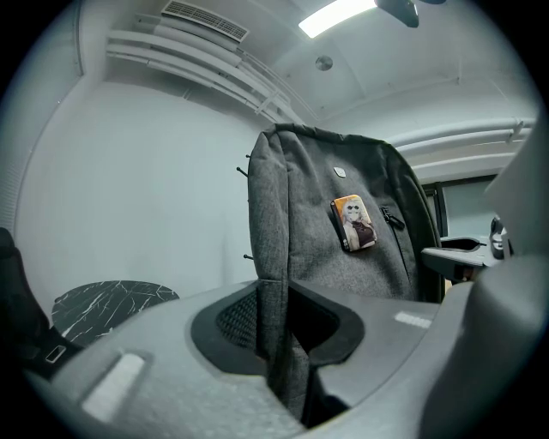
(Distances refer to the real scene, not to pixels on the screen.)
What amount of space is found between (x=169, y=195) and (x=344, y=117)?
2617mm

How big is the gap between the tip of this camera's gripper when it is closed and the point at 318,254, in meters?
0.04

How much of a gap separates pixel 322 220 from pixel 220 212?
130.1 centimetres

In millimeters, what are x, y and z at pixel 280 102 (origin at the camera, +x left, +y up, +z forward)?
(-73, 1448, 1300)

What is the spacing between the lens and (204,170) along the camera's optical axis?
1.18m

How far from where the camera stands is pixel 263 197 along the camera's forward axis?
4.31 inches

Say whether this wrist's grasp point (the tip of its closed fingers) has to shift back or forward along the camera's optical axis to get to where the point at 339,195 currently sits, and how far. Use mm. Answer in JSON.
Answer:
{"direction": "forward", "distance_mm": 43}

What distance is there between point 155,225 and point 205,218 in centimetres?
45.5

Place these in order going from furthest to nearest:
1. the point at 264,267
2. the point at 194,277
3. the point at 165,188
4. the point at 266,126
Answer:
the point at 266,126 > the point at 194,277 > the point at 165,188 > the point at 264,267

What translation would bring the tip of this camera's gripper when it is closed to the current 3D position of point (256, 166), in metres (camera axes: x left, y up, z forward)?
(0.027, 0.104, 0.013)

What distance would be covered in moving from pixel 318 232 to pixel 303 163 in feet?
0.29

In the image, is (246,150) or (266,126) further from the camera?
(266,126)

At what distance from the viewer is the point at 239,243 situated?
1404mm

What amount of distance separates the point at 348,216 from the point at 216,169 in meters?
1.44

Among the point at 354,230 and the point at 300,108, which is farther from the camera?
the point at 300,108

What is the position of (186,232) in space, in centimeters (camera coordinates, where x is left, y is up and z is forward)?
(80.3, -13.6, 103.8)

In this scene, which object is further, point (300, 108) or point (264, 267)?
point (300, 108)

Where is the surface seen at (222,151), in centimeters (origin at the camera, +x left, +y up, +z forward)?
(59.8, 76.1, 132.1)

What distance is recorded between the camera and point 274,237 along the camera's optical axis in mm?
99

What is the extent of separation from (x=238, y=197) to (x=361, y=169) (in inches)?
54.44

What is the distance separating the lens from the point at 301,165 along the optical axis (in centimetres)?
15.5

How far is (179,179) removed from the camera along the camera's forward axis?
1014mm

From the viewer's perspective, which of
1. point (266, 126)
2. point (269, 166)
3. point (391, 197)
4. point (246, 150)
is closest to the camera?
point (269, 166)

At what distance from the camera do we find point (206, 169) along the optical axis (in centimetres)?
119.3

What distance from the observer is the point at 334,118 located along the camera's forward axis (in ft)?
5.80

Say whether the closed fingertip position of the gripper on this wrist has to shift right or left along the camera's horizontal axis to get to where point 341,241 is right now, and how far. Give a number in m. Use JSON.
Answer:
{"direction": "right", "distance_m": 0.068}

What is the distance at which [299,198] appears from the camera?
0.14 m
